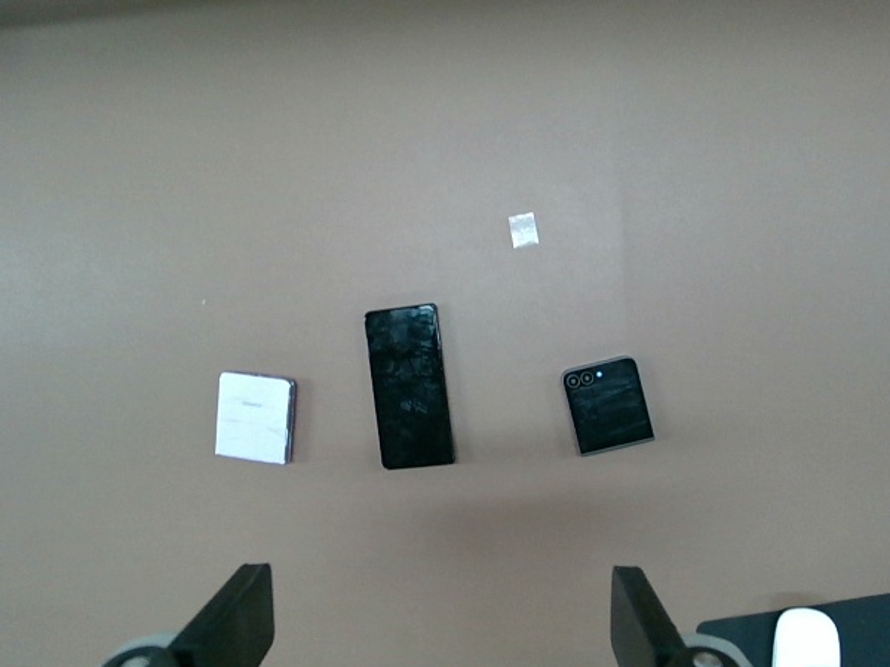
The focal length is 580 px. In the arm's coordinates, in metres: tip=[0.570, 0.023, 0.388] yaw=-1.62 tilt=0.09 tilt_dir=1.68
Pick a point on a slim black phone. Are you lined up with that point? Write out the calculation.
Slim black phone: at (410, 393)
Where the gripper would land: (505, 383)
Error right in the image ≈ -0.093 m
Error up in the image ≈ -0.008 m
Image right, in the arm's axes = (cos(yaw), sin(yaw)) = (cos(-1.62), sin(-1.62)) = (-0.049, -0.999)
Image up, in the arm's axes = (-sin(yaw), cos(yaw)) = (0.999, -0.049)
Move = error right × image right + error up × image up = -0.093 × (-0.049, -0.999) + (-0.008) × (0.999, -0.049) = (-0.003, 0.093) m
Target = tip + move = (0.570, 0.023) + (-0.003, 0.093) = (0.567, 0.116) m
Distance to move = √((-0.003)² + 0.093²) = 0.093 m
Lined up (within 0.02 m)? 0.093 ≥ 0.02, so no
